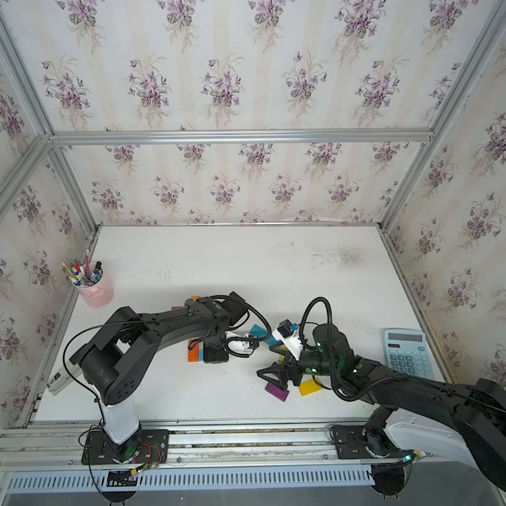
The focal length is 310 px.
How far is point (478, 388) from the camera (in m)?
0.465
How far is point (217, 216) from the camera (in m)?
1.250
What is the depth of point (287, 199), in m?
1.212
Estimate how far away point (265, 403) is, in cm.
82.3
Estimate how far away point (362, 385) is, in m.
0.610
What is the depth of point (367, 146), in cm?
104.0
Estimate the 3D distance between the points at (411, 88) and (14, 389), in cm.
138.5
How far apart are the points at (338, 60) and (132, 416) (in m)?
1.017
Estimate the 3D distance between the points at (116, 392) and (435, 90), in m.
1.116
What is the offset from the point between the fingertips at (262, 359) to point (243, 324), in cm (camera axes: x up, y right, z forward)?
9.7, -5.2, -1.8
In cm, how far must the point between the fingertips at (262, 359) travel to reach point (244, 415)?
15.0
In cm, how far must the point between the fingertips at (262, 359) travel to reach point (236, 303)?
19.1
